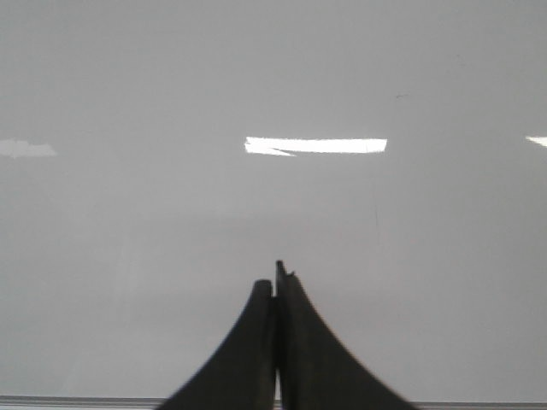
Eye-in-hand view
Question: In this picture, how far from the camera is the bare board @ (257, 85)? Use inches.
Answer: 13

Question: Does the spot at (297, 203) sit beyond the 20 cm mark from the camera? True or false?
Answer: True.

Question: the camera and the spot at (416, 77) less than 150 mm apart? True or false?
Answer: False.

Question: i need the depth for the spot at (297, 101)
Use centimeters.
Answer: 33

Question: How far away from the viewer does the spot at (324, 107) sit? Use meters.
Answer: 0.33

